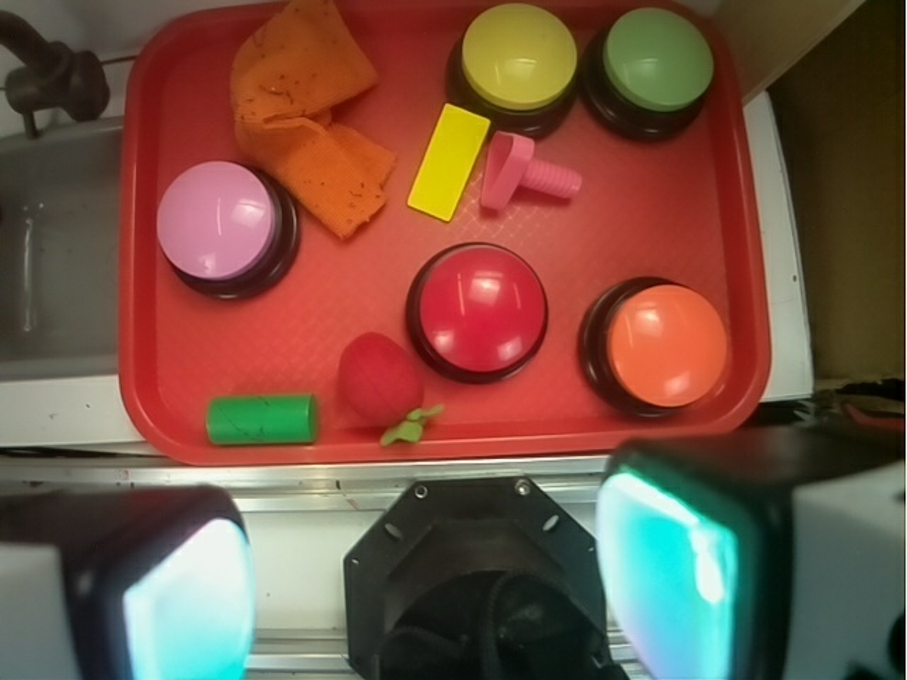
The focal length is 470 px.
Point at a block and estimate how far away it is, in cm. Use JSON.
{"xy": [260, 421], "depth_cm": 27.0}
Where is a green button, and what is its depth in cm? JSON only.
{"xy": [655, 64], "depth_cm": 28.1}
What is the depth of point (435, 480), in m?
0.28
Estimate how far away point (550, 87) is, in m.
0.28
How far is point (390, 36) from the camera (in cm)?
31.1
